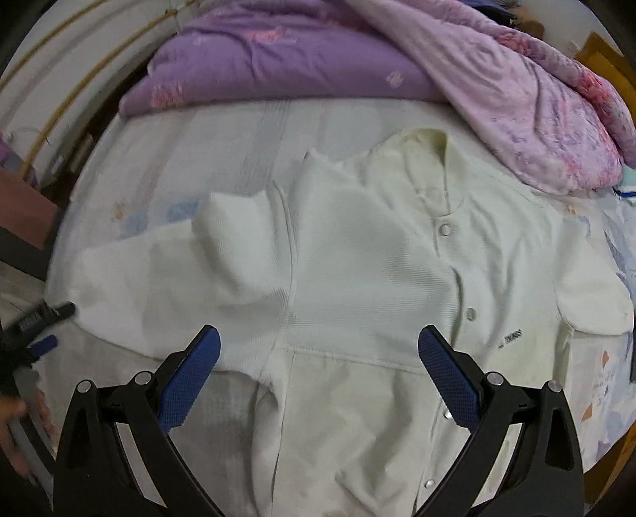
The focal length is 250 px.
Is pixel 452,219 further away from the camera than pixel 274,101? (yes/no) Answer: No
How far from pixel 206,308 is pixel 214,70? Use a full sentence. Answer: The actual distance between pixel 214,70 and pixel 206,308 is close to 437 mm.
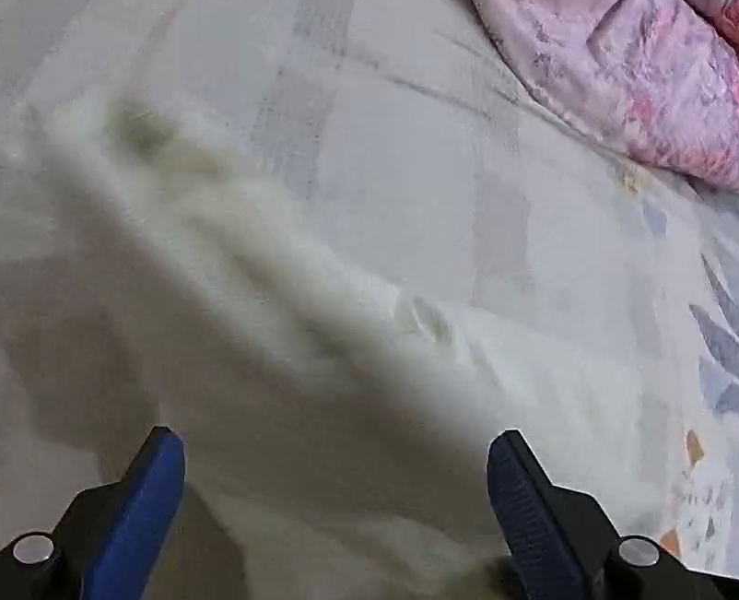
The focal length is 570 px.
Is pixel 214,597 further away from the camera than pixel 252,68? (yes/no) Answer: No
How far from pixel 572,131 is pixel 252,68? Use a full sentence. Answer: The actual distance between pixel 252,68 and pixel 572,131 is close to 423 mm.
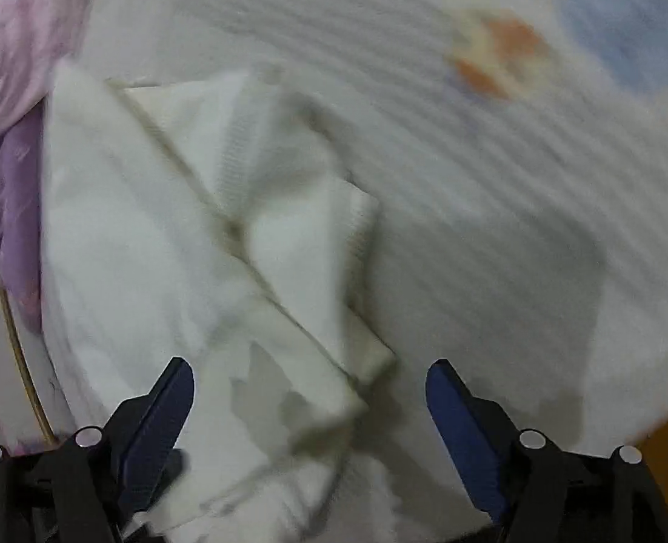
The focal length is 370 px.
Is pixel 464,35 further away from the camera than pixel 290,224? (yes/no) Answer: No
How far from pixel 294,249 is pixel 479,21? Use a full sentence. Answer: The actual distance between pixel 479,21 and pixel 294,249 is close to 117 mm.
